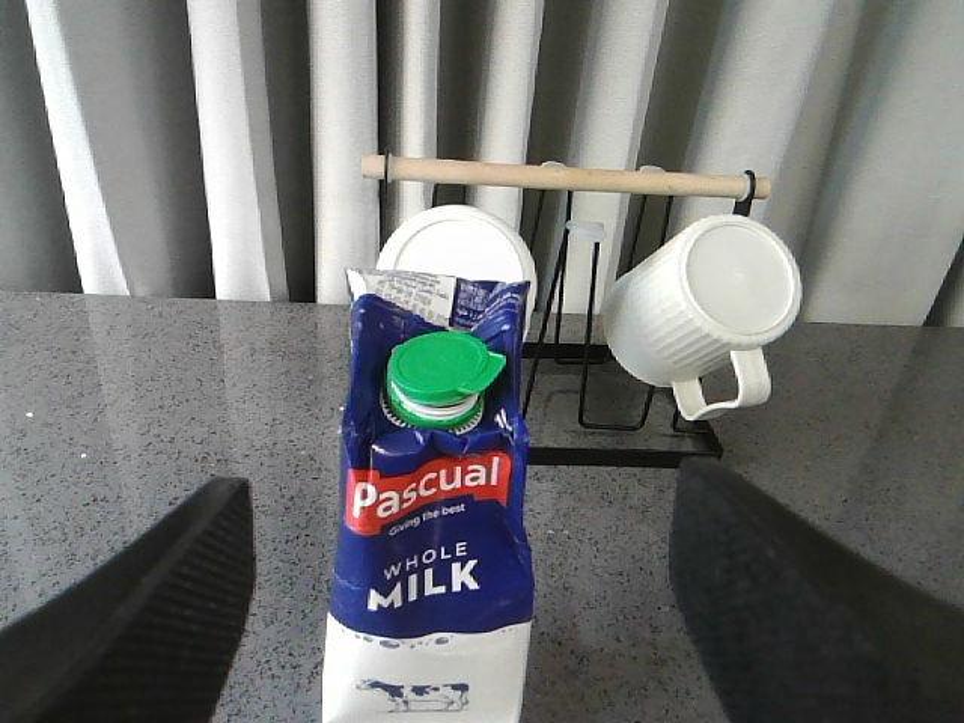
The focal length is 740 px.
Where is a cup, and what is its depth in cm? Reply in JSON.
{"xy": [701, 308], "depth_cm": 38.6}
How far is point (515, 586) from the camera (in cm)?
23.7
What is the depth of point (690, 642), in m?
0.370
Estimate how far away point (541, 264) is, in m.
0.624
